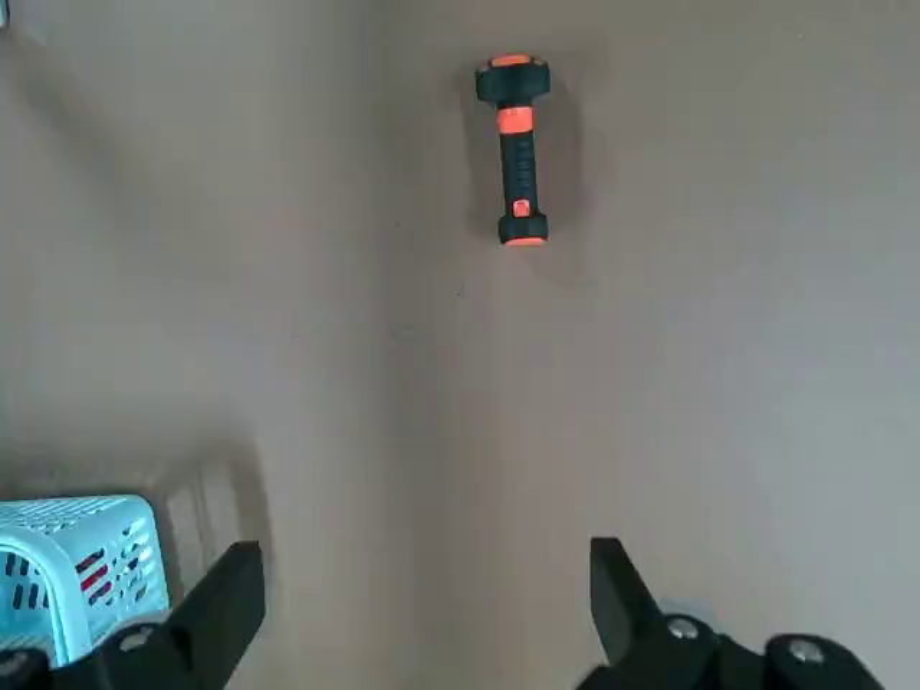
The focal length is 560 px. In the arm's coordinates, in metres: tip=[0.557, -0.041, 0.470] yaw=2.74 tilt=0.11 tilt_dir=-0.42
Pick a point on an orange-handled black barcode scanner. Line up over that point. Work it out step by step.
Orange-handled black barcode scanner: pixel (512, 79)
Where the gripper would land: (502, 349)
Offset right in the image ≈ 0.012 m
Offset up in the image ≈ 0.250 m
Image right, in the arm's axes = (cos(yaw), sin(yaw)) = (cos(2.74), sin(2.74)) = (-0.920, 0.391)
Image up, in the arm's axes = (-sin(yaw), cos(yaw)) = (-0.391, -0.920)
Move = offset right · image right + offset up · image up = 0.012 · (-0.920, 0.391) + 0.250 · (-0.391, -0.920) = (-0.109, -0.225) m
New position = tip + move = (0.557, -0.041) + (-0.109, -0.225) = (0.448, -0.266) m
Distance to move = √((-0.109)² + (-0.225)²) = 0.250 m
Already lined up (within 0.02 m)? 0.250 ≥ 0.02, so no
